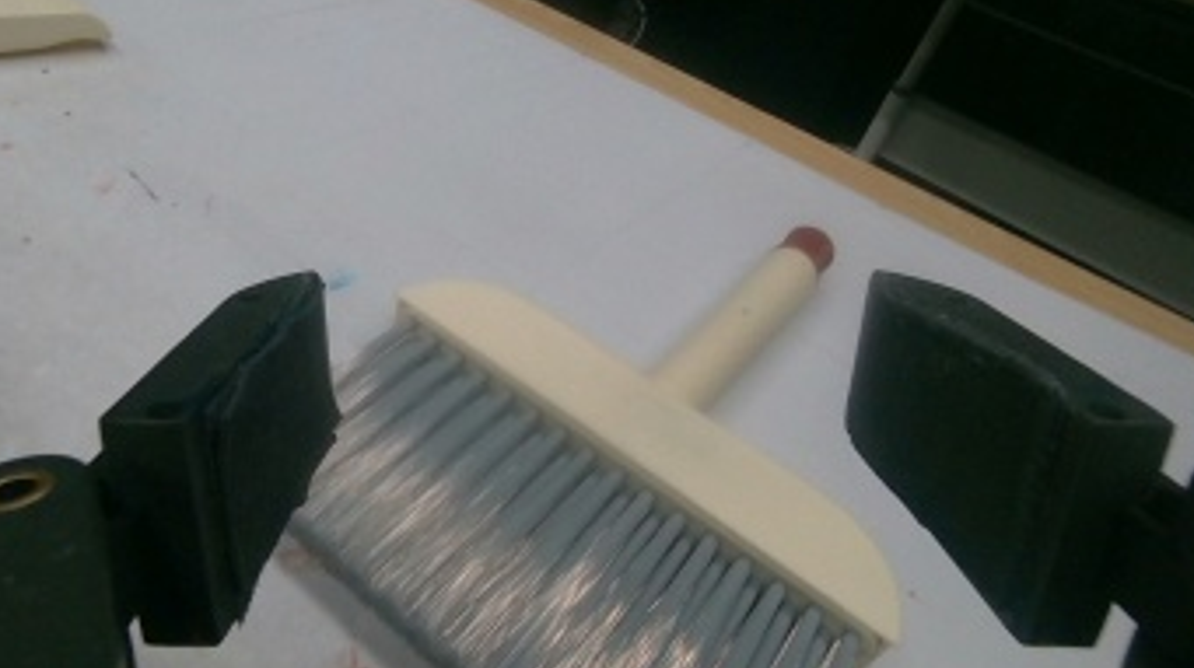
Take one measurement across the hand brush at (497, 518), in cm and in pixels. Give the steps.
Real span ≈ 12.7 cm
Edges: (309, 547), (794, 474)
Apparent span = √((794 − 309)² + (547 − 474)²) = 490 px
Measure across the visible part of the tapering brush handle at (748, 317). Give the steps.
Real span ≈ 2.0 cm
Edges: (729, 298), (768, 337)
Apparent span = √((768 − 729)² + (337 − 298)²) = 55 px
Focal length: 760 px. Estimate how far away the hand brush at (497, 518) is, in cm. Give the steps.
Depth = focal length × real span ÷ apparent span = 760 × 12.7 ÷ 490 = 19.7 cm
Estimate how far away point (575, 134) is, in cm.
39.1
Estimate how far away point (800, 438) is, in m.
0.258
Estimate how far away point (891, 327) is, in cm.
9.1
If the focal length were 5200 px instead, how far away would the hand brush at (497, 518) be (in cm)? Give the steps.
Depth = focal length × real span ÷ apparent span = 5200 × 12.7 ÷ 490 = 134.8 cm
